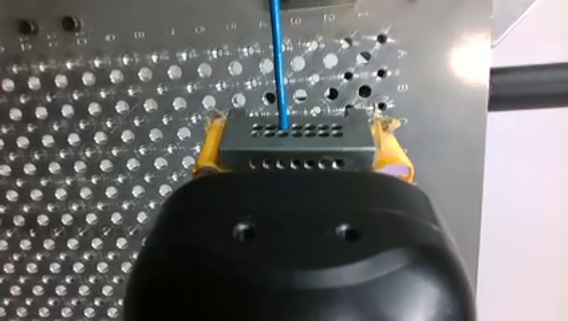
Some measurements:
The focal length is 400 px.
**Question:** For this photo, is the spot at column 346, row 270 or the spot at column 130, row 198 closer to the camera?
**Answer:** The spot at column 346, row 270

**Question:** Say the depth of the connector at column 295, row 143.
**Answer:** Around 11.8 cm

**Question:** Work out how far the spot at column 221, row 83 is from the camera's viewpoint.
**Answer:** Around 26.1 cm

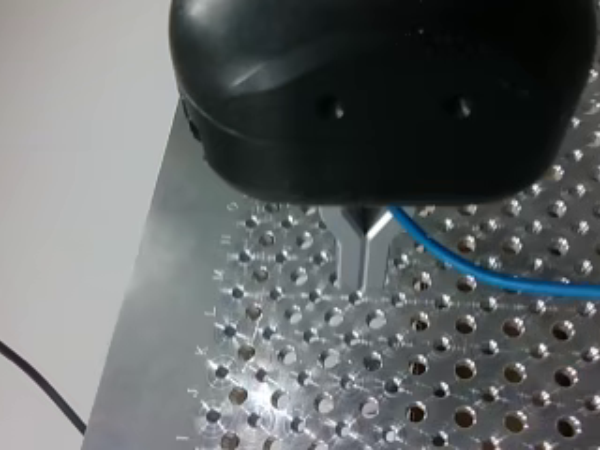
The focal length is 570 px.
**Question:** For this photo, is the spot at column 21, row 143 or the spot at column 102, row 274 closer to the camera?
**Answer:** The spot at column 102, row 274

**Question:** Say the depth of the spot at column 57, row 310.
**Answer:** Around 30.5 cm

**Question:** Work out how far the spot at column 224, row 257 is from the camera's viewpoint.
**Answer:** Around 29.6 cm

